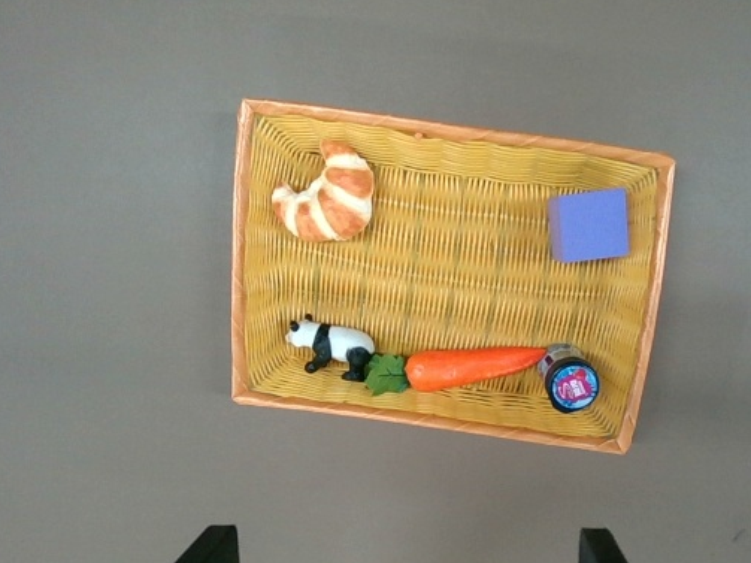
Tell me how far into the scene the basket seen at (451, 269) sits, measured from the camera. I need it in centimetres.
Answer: Approximately 59.7 centimetres
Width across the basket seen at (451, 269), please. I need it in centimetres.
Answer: Approximately 27.8 centimetres
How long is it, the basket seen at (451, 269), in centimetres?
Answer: Approximately 39.9 centimetres
